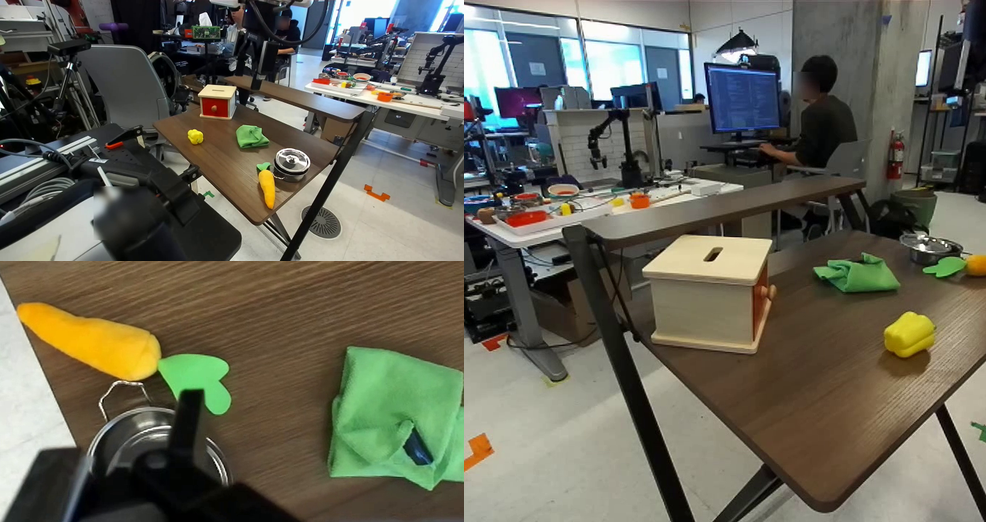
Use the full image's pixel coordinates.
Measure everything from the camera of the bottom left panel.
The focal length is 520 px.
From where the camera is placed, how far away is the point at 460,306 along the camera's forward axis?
16.48 inches

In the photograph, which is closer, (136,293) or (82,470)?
(82,470)

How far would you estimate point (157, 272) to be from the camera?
40.1 centimetres

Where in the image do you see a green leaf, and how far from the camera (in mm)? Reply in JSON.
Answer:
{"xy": [193, 376], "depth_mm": 404}

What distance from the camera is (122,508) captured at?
0.104 metres

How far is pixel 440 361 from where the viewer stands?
0.431 m

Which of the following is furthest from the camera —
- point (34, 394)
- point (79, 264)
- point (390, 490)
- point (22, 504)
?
point (34, 394)

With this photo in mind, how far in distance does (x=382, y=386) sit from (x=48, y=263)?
0.905 ft

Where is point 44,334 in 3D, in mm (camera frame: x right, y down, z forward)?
(-137, -42, 388)

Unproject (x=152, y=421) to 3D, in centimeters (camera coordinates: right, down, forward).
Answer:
(-6.2, 2.3, 41.9)

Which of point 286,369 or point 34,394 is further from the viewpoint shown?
point 34,394

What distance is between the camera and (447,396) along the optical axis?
1.319 ft

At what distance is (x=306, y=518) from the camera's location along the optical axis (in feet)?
1.520

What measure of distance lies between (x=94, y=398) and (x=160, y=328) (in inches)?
3.06

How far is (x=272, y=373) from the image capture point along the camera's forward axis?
1.403 feet

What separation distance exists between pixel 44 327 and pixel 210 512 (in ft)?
1.086

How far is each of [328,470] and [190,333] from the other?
6.54 inches

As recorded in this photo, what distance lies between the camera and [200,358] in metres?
0.405
